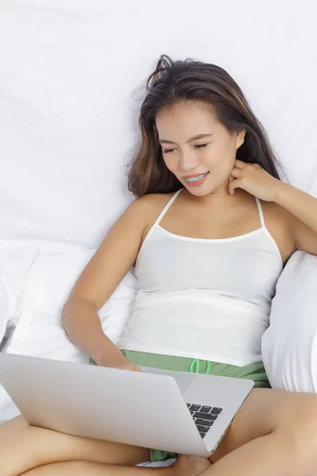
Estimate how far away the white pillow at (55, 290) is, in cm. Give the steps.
Opposite edges: (90, 249), (62, 359)
True size ≈ 21.5 cm
Apparent size = √((90 - 62)² + (359 - 249)²) = 114 px
Focal length ≈ 1160 px
Depth = focal length · true size / apparent size = 1160 · 21.5 / 114 = 218.8 cm
